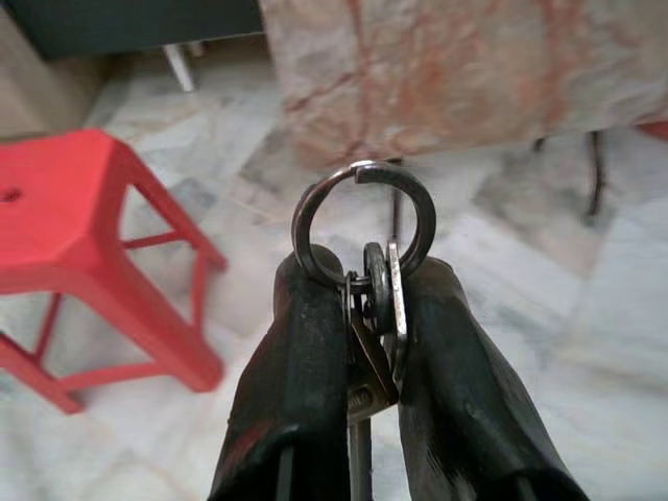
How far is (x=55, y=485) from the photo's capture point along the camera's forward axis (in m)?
0.76

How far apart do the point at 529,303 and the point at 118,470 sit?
33.18 inches

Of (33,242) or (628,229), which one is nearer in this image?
(33,242)

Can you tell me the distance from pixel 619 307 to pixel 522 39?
55.1cm

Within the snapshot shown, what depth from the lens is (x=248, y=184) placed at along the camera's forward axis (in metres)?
1.12

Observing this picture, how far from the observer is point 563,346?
0.81 meters

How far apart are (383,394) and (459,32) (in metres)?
0.70

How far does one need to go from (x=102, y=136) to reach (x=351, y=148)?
414mm

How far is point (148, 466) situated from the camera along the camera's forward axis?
75.4 centimetres

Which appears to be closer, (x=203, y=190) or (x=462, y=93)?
(x=462, y=93)

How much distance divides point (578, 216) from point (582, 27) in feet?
1.46

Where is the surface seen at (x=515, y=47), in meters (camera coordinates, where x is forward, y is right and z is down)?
(0.685, 0.289, -0.330)

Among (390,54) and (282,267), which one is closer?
(282,267)

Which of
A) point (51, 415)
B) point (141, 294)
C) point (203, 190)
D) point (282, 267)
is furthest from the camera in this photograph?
point (203, 190)

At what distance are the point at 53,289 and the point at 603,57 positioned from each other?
0.92 meters

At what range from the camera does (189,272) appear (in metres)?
0.96

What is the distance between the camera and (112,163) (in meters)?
0.62

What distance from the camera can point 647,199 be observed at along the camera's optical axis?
39.06 inches

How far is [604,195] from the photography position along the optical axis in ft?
3.32

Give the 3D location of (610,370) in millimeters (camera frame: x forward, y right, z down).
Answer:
(779, 504, 222)

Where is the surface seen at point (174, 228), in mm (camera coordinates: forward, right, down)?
(825, -318, -43)

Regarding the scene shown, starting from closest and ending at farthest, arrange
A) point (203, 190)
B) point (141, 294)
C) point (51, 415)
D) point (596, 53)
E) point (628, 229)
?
point (141, 294)
point (596, 53)
point (51, 415)
point (628, 229)
point (203, 190)

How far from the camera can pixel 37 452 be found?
2.594 ft
